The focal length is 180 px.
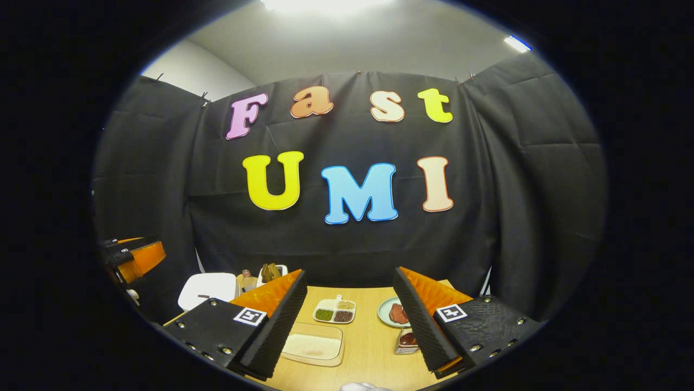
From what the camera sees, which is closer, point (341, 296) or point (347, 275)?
point (341, 296)

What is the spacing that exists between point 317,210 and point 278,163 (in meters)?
0.34

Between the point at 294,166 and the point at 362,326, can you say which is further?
the point at 294,166

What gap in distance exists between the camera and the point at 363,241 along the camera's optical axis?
0.82 metres

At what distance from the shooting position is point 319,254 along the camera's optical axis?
2.699ft

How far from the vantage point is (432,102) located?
2.651 ft

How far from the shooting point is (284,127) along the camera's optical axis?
81.6cm

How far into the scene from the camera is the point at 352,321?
48.9 cm

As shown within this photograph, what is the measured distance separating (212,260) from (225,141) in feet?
2.78

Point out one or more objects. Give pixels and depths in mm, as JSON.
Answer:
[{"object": "green plate", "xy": [385, 312], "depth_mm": 516}]

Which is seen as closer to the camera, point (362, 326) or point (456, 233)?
point (362, 326)

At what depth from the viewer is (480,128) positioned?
0.73 m

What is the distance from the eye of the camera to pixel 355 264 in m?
0.82

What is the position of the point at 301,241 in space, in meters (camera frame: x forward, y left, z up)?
(0.823, 0.234, -0.235)

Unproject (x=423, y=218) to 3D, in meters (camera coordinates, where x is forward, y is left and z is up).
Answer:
(0.802, -0.368, -0.107)

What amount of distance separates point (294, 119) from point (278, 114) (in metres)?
0.11

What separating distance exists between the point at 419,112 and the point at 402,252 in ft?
2.82

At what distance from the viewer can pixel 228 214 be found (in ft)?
2.68
